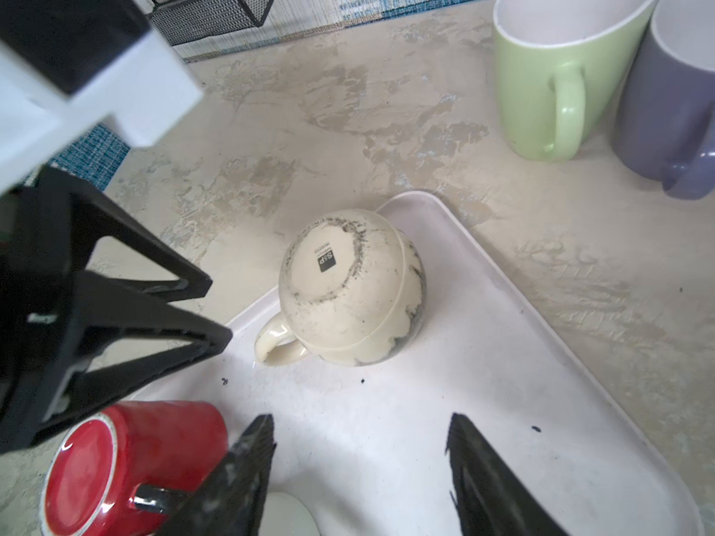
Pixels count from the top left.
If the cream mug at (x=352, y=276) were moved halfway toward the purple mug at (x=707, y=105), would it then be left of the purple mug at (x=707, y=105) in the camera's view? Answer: yes
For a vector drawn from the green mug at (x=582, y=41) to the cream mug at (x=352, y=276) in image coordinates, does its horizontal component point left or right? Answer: left
